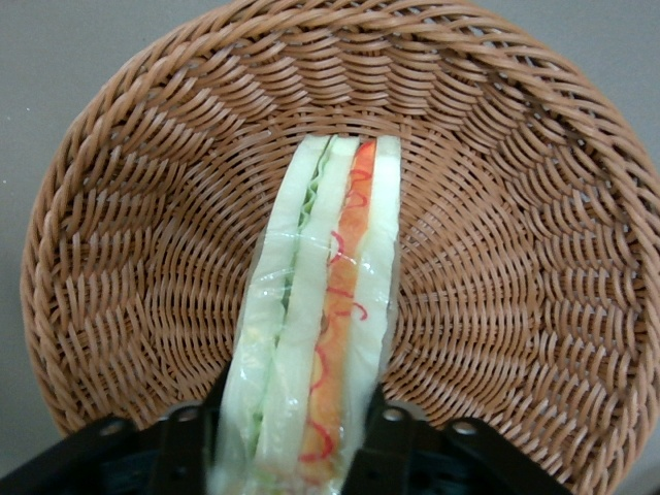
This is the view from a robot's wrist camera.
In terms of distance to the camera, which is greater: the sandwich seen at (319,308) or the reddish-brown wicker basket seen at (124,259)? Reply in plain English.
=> Seen from the camera, of the sandwich seen at (319,308) and the reddish-brown wicker basket seen at (124,259) the further one is the reddish-brown wicker basket.
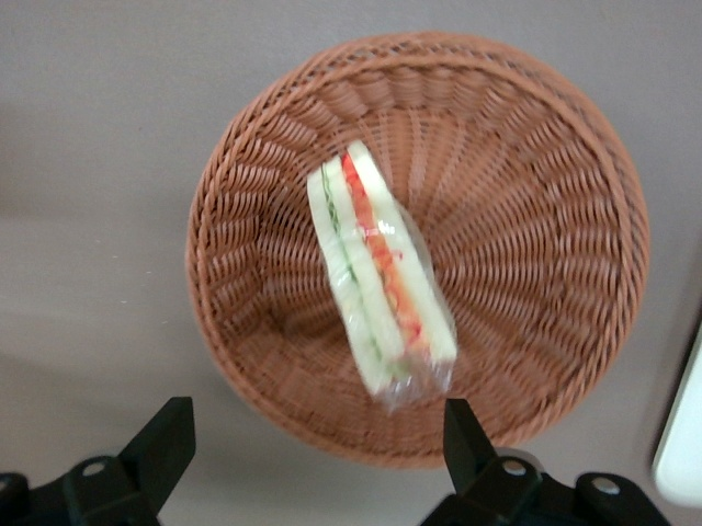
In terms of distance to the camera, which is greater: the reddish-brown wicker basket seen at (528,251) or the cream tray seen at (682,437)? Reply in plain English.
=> Seen from the camera, of the reddish-brown wicker basket seen at (528,251) and the cream tray seen at (682,437) the further one is the cream tray.
